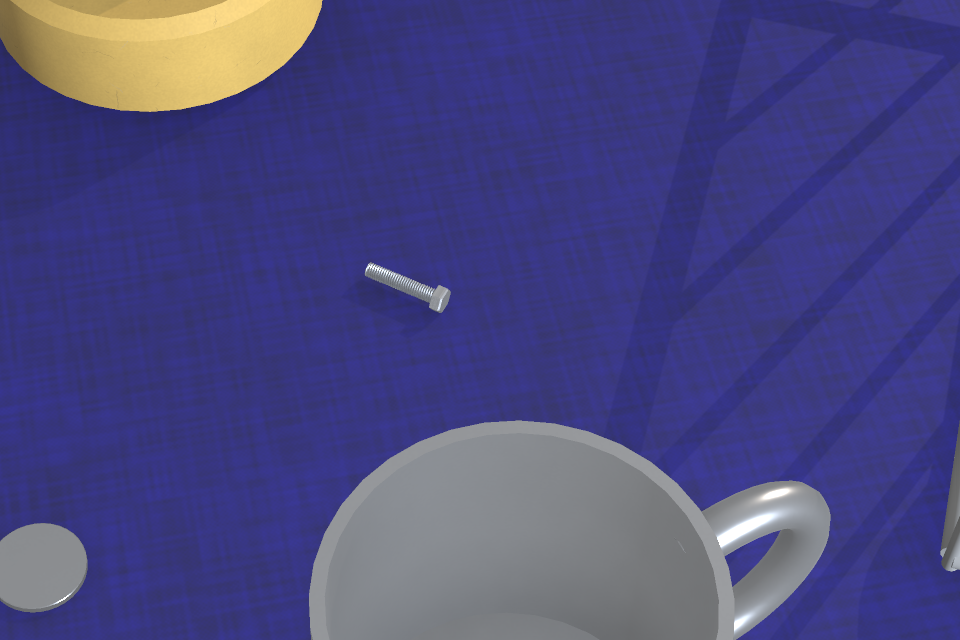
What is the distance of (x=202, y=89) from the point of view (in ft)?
1.843

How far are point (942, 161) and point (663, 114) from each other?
7.6 cm

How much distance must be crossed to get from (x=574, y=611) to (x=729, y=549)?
0.063 m

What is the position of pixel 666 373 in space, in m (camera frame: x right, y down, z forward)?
(0.047, 0.013, 0.522)

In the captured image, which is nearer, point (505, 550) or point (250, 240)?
point (505, 550)

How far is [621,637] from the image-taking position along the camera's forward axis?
465mm

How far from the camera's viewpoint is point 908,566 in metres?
0.491

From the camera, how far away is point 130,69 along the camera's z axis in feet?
1.809

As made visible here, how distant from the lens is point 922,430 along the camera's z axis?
51.4 cm

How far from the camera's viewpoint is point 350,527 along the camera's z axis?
407 mm

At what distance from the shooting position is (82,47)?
54.7cm

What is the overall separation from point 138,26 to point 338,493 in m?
0.137

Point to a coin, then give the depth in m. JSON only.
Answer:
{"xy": [41, 567], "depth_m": 0.483}

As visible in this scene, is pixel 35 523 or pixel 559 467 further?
pixel 35 523

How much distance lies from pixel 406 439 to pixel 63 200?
4.63 inches

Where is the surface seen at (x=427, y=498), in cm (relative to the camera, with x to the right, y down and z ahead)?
(-1.1, 3.6, 42.8)

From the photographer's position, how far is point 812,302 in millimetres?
537

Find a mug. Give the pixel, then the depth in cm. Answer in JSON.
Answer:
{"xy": [551, 545], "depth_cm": 45.0}

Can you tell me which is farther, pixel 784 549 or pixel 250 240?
pixel 250 240
